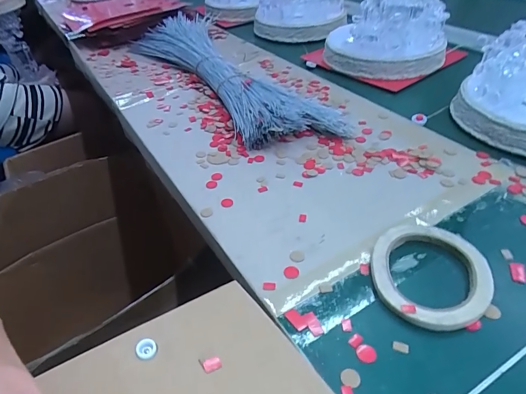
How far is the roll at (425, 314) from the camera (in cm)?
31.7
